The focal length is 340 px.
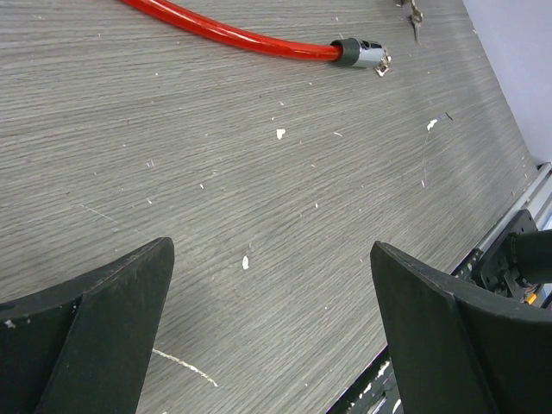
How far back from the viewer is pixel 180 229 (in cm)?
20.2

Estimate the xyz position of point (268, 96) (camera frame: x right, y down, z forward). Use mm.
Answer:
(-6, -89, 268)

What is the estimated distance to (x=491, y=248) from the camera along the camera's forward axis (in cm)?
40.7

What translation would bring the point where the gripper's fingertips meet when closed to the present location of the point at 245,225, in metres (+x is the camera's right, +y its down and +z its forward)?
(-0.018, -0.006, 0.078)

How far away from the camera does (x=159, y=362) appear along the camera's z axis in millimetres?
178

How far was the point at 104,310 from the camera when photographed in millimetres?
90

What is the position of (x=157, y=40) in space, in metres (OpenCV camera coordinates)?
(-0.079, -0.113, 0.224)

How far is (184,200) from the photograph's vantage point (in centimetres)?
20.7

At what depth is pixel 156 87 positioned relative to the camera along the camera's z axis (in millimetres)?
215

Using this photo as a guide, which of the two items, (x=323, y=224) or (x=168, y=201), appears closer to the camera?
(x=168, y=201)

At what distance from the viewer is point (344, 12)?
35.9cm

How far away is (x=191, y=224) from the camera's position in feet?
0.677

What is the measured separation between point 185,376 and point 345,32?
13.54 inches

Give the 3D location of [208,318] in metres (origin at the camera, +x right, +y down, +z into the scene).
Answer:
(-0.040, 0.064, 0.198)

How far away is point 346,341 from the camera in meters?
0.251

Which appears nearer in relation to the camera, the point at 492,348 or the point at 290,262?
the point at 492,348

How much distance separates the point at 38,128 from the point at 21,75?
0.029 metres

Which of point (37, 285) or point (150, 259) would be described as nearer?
point (150, 259)

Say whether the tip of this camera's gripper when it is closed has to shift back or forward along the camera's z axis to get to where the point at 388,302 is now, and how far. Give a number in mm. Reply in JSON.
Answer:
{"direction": "back", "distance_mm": 23}

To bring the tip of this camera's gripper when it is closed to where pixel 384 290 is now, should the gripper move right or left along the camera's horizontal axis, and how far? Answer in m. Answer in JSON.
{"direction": "right", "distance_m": 0.044}

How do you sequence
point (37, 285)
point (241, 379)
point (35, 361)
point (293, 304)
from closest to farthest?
point (35, 361) < point (37, 285) < point (241, 379) < point (293, 304)

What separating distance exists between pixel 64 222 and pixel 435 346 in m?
0.172

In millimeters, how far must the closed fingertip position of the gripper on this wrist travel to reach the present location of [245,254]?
76

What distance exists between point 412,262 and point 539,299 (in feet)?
1.549

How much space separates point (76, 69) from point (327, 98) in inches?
7.86

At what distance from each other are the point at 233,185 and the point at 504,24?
0.633m

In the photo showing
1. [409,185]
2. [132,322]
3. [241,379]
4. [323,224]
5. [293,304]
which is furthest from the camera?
[409,185]
